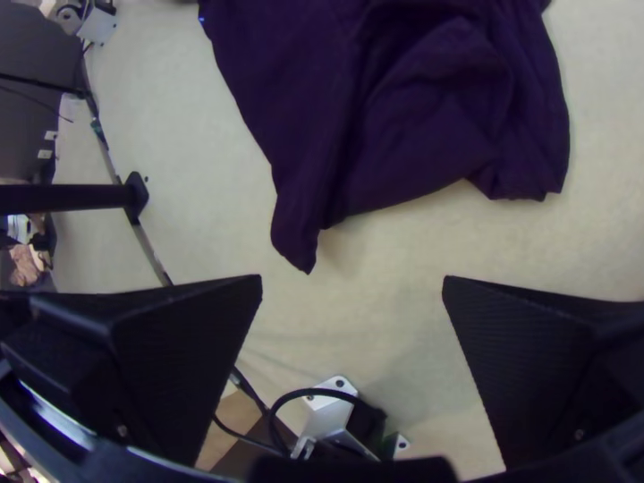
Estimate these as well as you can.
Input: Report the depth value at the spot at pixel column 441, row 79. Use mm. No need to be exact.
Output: Estimated at 171 mm.
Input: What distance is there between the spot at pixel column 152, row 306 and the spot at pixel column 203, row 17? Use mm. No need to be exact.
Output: Around 314 mm, point to point.
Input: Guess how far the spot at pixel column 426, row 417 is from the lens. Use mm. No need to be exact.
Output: 249 mm, roughly.
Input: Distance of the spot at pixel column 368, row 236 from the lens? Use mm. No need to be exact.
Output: Roughly 241 mm.
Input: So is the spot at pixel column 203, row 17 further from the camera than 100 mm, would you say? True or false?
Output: true
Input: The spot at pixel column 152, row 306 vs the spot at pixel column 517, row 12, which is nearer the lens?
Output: Closer: the spot at pixel column 152, row 306
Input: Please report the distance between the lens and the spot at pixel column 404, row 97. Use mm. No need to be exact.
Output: It's 186 mm away.
